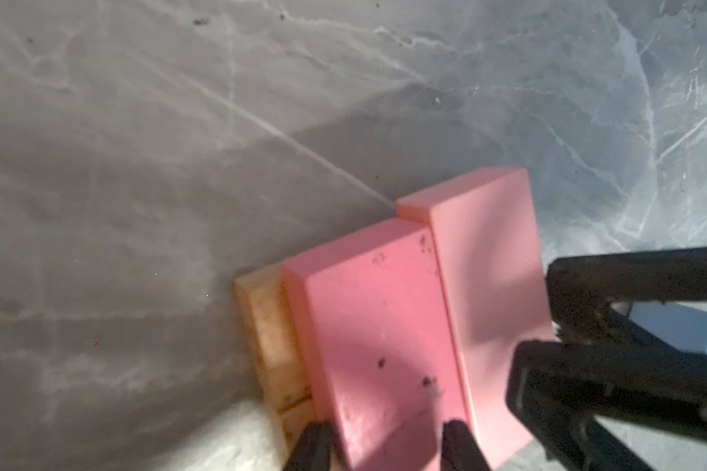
how far do my fingers have to go to hit the pink bar at pixel <364, 284>, each way
Measure in m.
=> 0.003 m to the left, 0.030 m up and 0.011 m forward in the gripper frame.
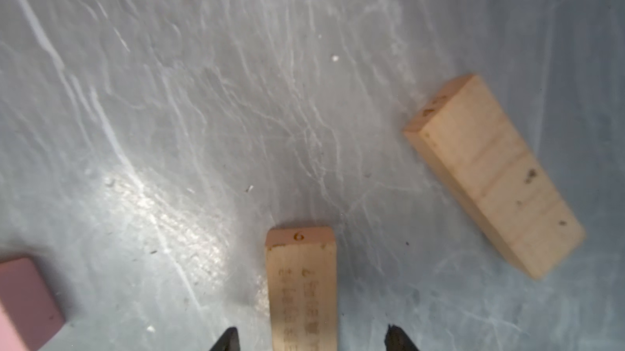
how far do my fingers have to go to hit the pink bar at pixel <4, 317>, each way
Measure in m.
=> 0.101 m to the left, 0.013 m up and 0.000 m back in the gripper frame.
